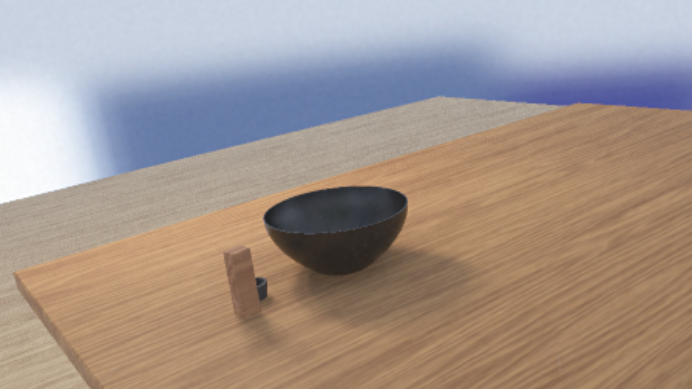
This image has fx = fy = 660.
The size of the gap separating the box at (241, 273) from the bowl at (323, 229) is 0.051 m.
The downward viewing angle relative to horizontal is 17 degrees.
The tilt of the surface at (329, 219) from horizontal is 54 degrees.
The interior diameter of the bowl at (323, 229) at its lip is 0.175 m.
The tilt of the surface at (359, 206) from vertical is 26 degrees.
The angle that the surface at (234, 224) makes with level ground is 0 degrees.
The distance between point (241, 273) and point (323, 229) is 0.199 m.
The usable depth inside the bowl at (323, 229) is 0.068 m.
